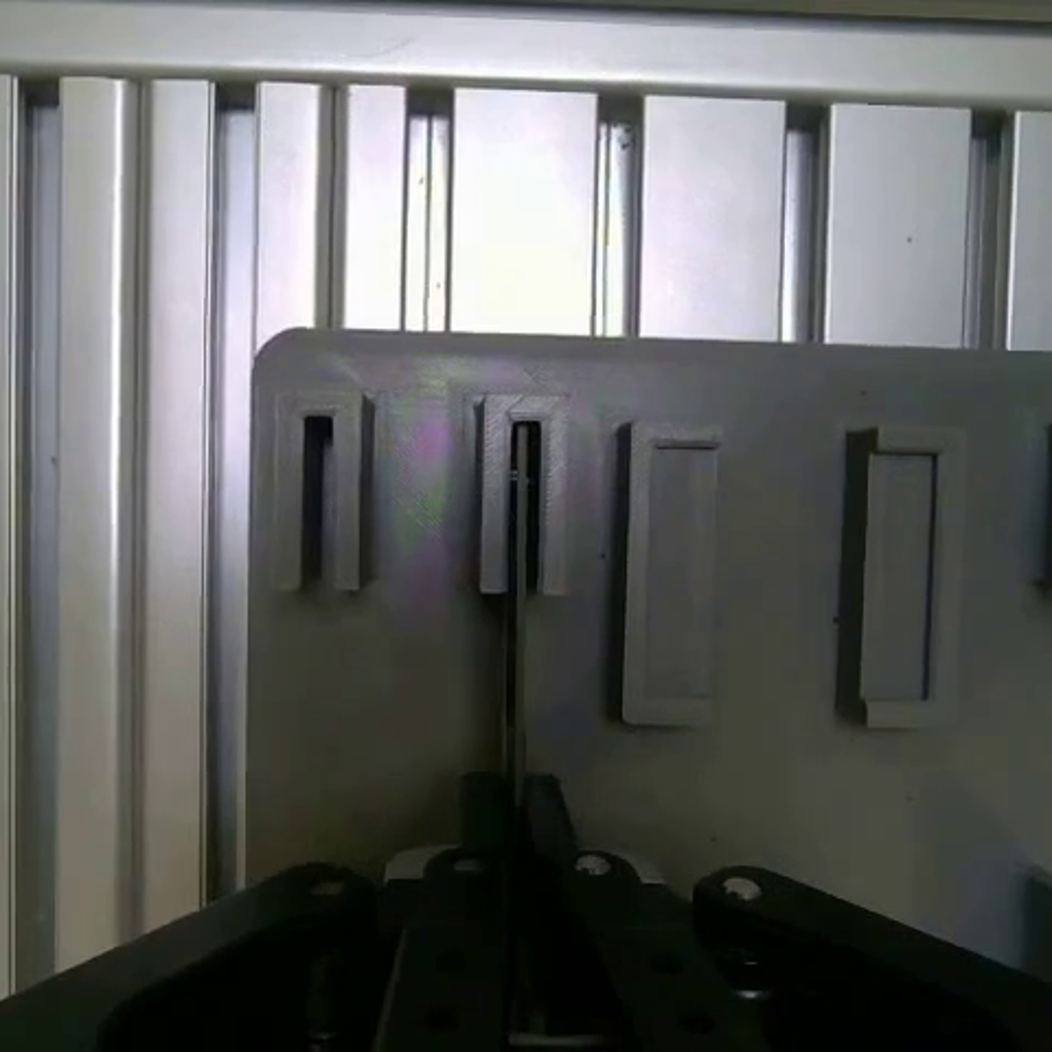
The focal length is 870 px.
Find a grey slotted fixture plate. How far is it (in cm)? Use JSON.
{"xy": [921, 822], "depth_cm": 17.6}
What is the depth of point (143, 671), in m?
0.179
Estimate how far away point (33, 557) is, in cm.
17.9
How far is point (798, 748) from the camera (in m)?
0.174
